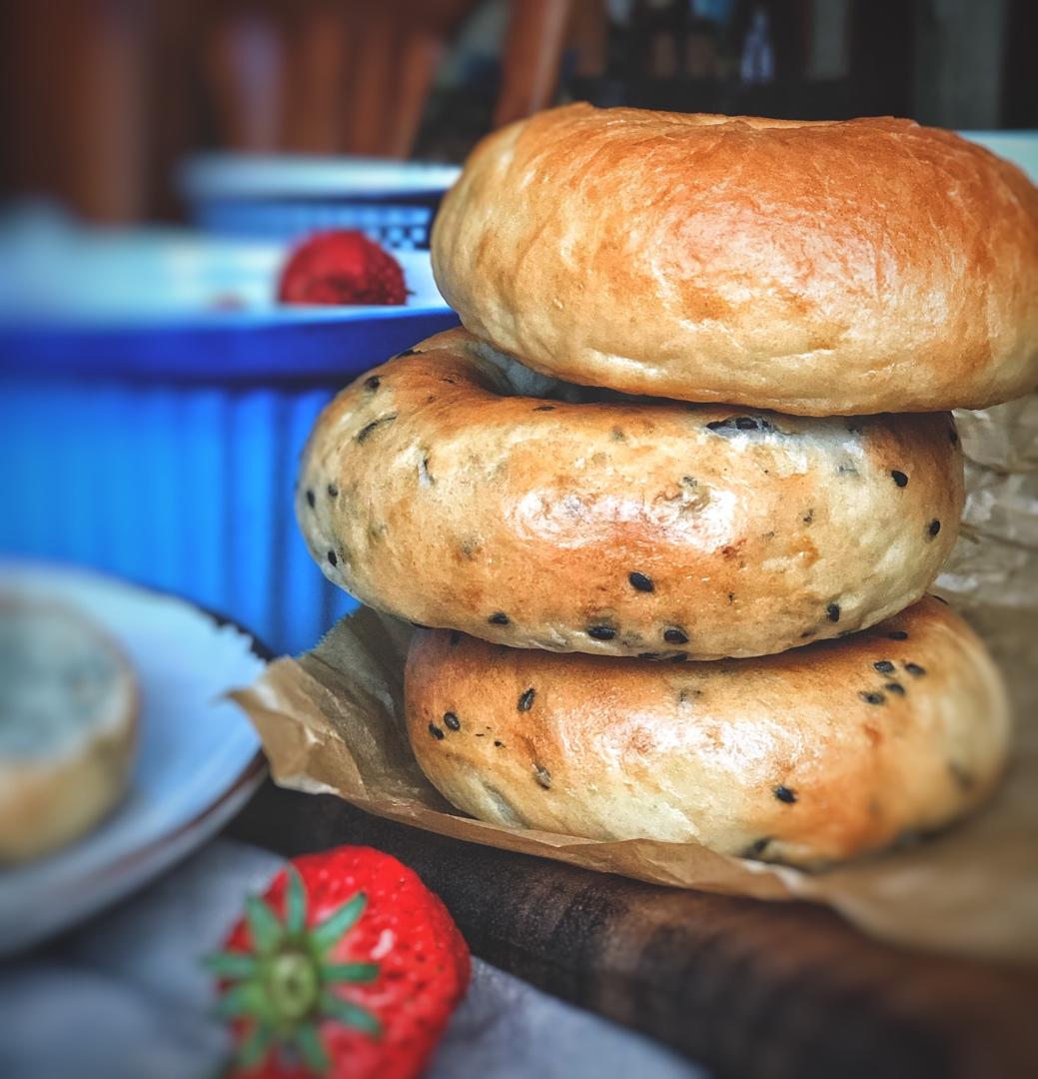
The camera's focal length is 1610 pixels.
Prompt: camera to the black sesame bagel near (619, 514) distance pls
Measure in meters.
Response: Around 0.250 m.

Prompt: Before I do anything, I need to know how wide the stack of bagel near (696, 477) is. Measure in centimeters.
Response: It's about 11.7 cm across.

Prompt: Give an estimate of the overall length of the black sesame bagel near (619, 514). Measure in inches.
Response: Around 4.1 in long.

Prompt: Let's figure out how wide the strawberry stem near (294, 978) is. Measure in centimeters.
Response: About 2.7 cm, judging by the image.

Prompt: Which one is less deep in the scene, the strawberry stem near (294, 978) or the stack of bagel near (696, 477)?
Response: The strawberry stem.

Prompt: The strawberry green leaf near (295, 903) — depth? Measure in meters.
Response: Close to 0.221 m.

